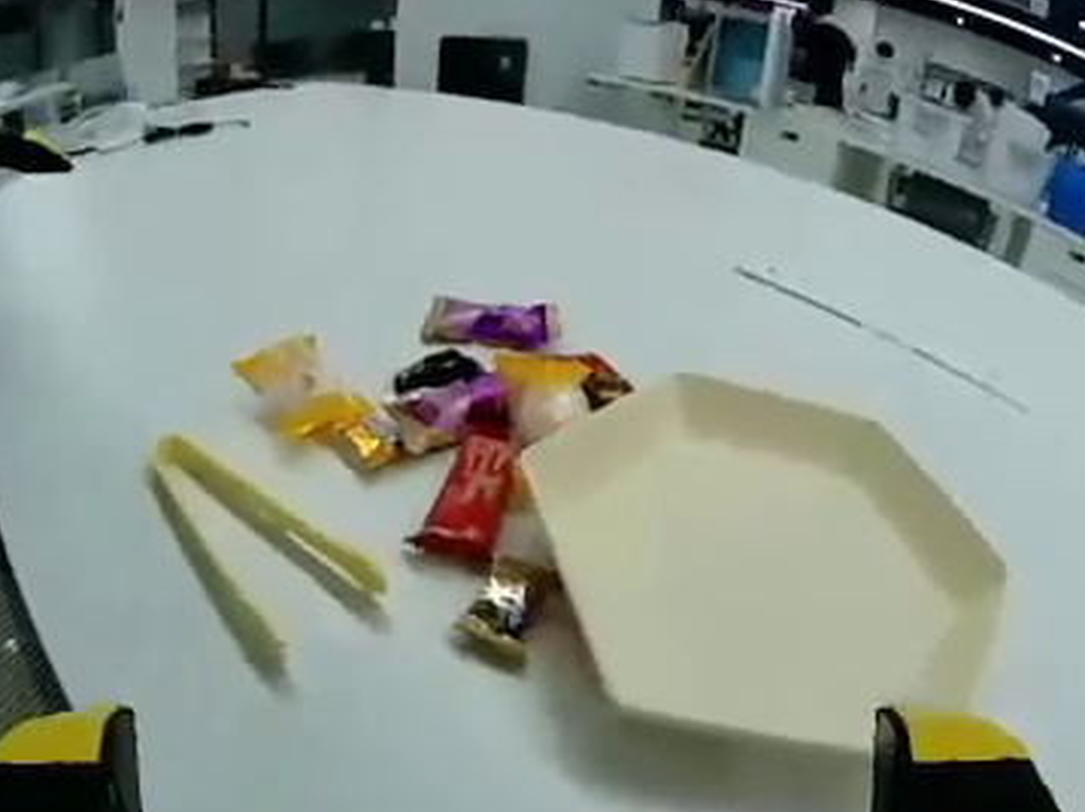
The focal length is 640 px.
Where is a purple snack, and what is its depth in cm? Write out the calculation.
Position in the image: (456, 322)
Endpoints: (426, 319), (559, 328)
Span in pixels = √((559 − 426)² + (328 − 319)²) = 133 px
Real span ≈ 8.4 cm
Distance = focal length × real span ÷ span in pixels = 640 × 8.4 ÷ 133 = 40.4 cm
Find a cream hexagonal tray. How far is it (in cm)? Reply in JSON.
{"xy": [774, 574], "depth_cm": 24.8}
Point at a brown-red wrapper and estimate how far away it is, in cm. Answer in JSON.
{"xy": [465, 519], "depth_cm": 25.2}
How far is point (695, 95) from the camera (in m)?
2.253
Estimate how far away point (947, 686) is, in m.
0.184
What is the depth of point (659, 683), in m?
0.202
